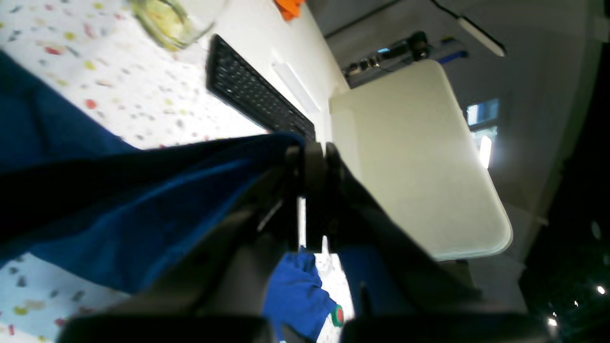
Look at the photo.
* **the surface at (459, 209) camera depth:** 28.2 inches
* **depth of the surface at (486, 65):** 97.3 inches
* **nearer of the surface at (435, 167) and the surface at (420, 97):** the surface at (435, 167)
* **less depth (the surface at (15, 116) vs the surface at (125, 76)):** the surface at (15, 116)
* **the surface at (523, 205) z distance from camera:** 134.5 inches
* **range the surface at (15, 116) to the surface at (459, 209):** 33.6 inches
